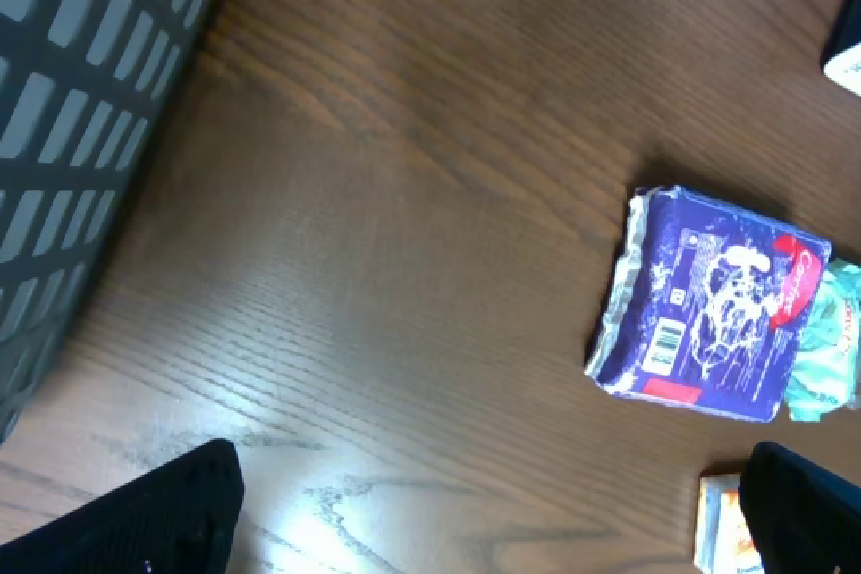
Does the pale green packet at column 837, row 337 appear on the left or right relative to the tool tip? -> right
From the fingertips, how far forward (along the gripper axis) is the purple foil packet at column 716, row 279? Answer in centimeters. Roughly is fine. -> 20 centimeters
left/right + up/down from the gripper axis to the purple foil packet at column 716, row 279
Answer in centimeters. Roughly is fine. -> right 13 centimeters; down 6 centimeters
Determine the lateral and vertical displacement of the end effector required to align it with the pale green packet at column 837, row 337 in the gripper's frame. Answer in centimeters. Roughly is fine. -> right 24 centimeters; down 11 centimeters
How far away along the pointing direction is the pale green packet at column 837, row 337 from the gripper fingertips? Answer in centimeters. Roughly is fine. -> 23 centimeters
